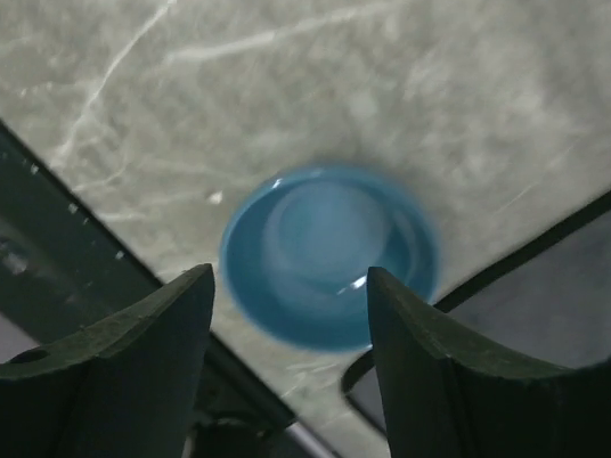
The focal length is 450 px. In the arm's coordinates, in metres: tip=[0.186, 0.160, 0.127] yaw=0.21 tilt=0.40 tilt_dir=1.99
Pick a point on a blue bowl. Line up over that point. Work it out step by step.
Blue bowl: at (301, 244)
Going straight down, the gripper lands at: (310, 173)
Gap right in the image ~ -0.007 m
Gap up in the image ~ -0.056 m
Image right, in the arm's axes = (cos(yaw), sin(yaw)) = (cos(0.21), sin(0.21)) = (0.978, 0.208)
Image up, in the arm's axes = (-sin(yaw), cos(yaw)) = (-0.208, 0.978)
Move = gap right * image right + gap up * image up = -0.007 * (0.978, 0.208) + (-0.056) * (-0.208, 0.978) = (0.005, -0.056) m
New position = tip + move = (0.186, 0.160) + (0.005, -0.056) = (0.191, 0.104) m
Length of the move = sqrt(0.005**2 + (-0.056)**2) = 0.056 m
Already lined up (within 0.02 m)? 0.056 >= 0.02, so no
